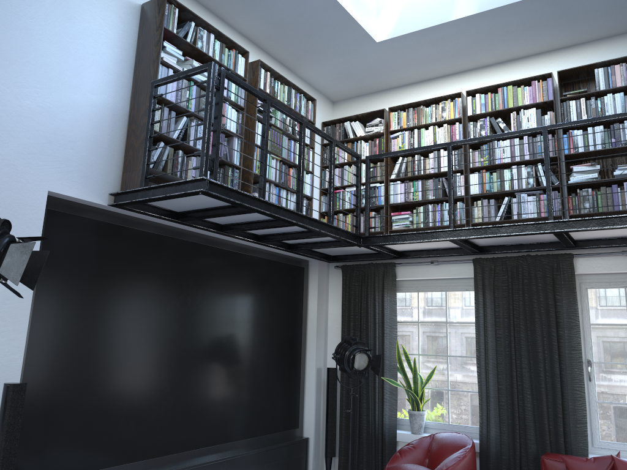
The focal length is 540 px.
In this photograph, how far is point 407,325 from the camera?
603 cm

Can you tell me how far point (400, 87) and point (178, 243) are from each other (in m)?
3.40

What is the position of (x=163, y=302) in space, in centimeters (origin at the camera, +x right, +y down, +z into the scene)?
(-124, 74, 448)

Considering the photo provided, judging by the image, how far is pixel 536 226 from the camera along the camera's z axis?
4.49 meters

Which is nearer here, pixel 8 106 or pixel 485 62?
pixel 8 106

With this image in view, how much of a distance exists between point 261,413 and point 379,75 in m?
3.92

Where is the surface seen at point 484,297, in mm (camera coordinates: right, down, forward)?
(1698, 835, 5401)

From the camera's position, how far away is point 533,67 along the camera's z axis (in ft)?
18.8

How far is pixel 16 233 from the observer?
339 cm

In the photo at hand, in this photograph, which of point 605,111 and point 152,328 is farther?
point 605,111

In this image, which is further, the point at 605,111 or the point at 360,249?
the point at 360,249

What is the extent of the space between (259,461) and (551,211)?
352 cm

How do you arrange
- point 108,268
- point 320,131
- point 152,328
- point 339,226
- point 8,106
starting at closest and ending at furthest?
point 8,106, point 108,268, point 152,328, point 320,131, point 339,226

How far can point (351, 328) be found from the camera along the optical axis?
6090 mm

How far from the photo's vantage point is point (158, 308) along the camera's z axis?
4.43m

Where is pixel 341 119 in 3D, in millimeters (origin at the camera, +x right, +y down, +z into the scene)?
(347, -1141, 6608)

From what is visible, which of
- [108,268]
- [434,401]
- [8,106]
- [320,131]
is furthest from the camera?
[434,401]

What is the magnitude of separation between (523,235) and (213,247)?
2863 millimetres

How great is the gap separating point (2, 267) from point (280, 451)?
12.6ft

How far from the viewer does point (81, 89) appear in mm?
3886

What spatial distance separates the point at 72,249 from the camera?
3.84 m

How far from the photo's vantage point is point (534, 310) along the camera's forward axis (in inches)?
201

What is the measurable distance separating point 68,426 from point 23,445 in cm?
31
